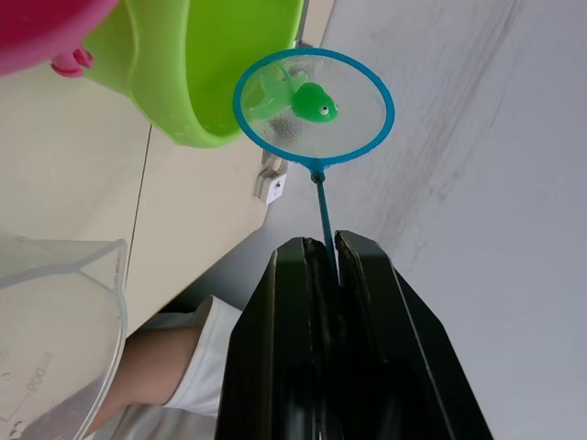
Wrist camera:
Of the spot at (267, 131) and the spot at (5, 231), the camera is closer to the spot at (267, 131).
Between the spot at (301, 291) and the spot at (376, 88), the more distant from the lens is the spot at (376, 88).
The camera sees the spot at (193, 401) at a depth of 23 inches.
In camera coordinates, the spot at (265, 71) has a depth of 7 inches.
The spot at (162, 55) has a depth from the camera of 5 inches.
